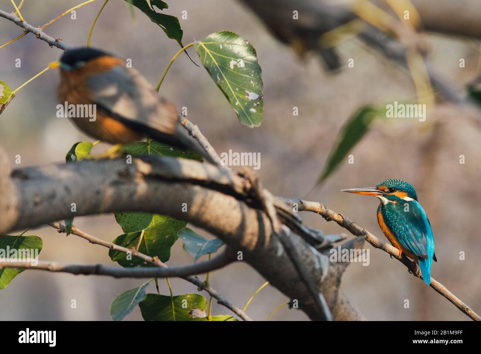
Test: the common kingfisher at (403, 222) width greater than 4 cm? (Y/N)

Y.

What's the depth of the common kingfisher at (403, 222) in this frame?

Estimated at 32.5 in.

